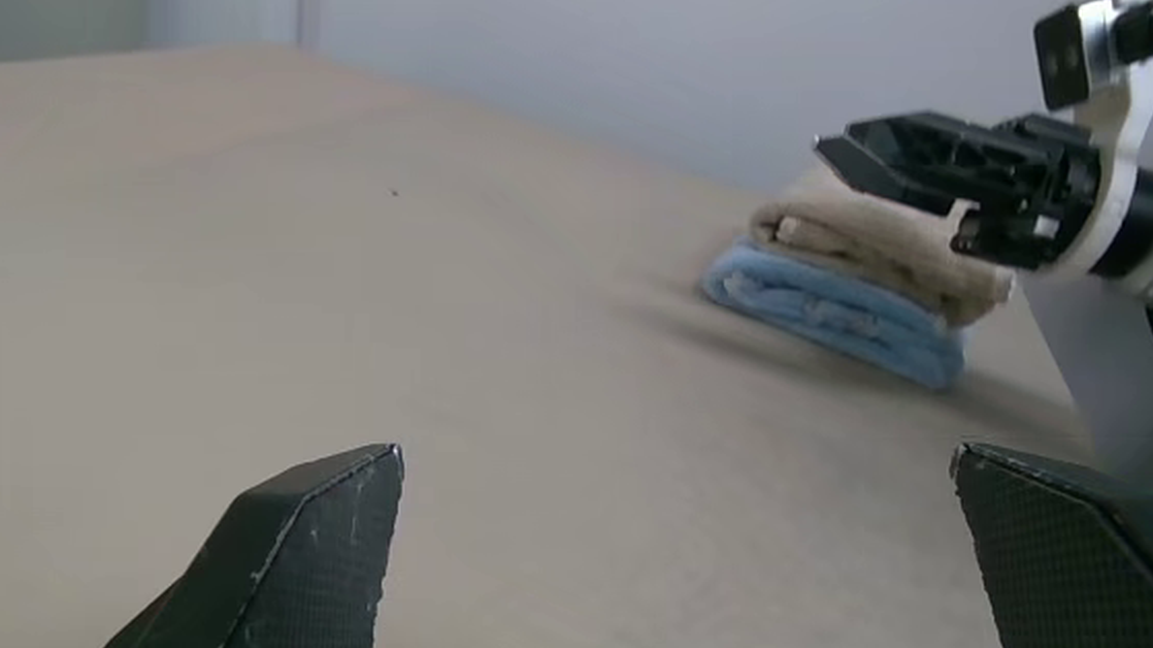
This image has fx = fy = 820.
The real-world width of the light blue towel at (821, 306) is close to 4.0 cm.
Lengthwise, the light blue towel at (821, 306) comes in at around 15.1 cm.
The distance from the light blue towel at (821, 306) to the beige towel at (854, 234) is 4.3 cm.
